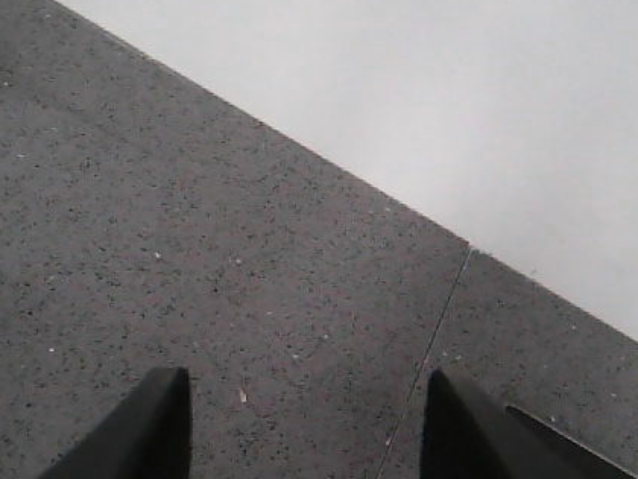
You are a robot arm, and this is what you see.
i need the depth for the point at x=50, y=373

approx. 16.6 inches

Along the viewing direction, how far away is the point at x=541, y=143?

approx. 18.5 inches

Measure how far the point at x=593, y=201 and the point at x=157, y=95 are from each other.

approx. 12.2 inches

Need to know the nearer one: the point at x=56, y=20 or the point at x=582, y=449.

the point at x=582, y=449

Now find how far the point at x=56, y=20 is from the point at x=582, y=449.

approx. 18.6 inches

